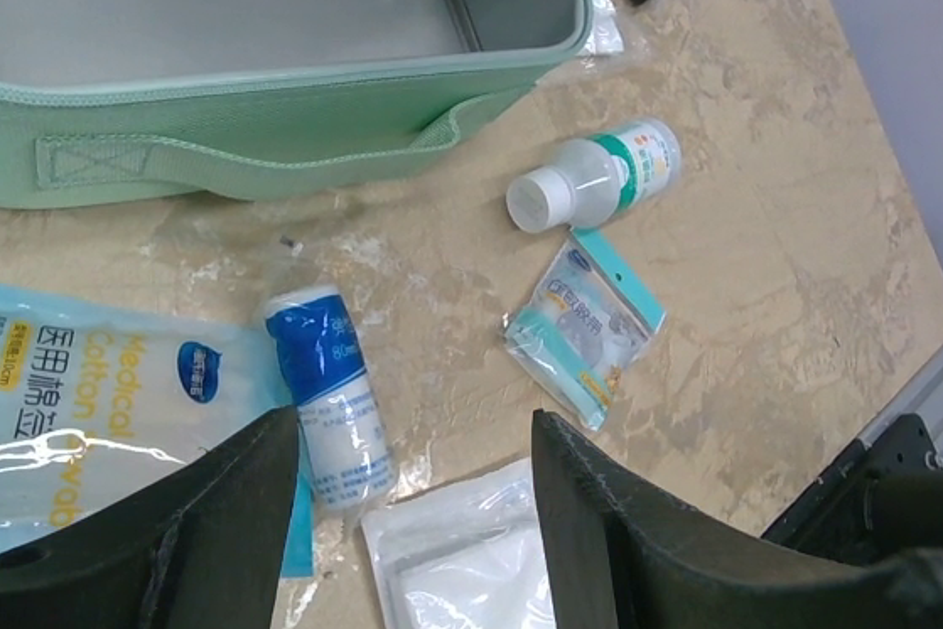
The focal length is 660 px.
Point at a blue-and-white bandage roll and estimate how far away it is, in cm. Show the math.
Position in the image: (321, 356)
Edge pixels: (300, 291), (362, 503)
Size in the image = sqrt((362 - 300)^2 + (503 - 291)^2) = 221 px
Actual size: about 8.2 cm
Distance from the camera = focal length * actual size / size in the image = 660 * 8.2 / 221 = 24.5 cm
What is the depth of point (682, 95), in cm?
44.0
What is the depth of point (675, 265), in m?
0.401
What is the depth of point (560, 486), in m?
0.114
